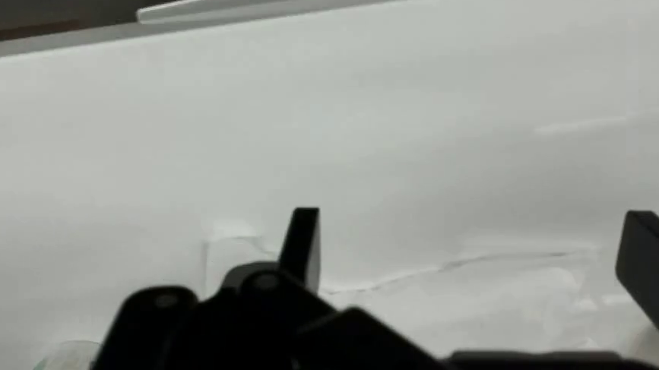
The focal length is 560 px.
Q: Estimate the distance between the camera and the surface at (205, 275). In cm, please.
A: ~38.9 cm.
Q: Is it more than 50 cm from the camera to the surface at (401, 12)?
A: No.
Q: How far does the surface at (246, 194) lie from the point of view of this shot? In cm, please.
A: ~36.1 cm.
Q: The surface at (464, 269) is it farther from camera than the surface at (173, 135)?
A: Yes.
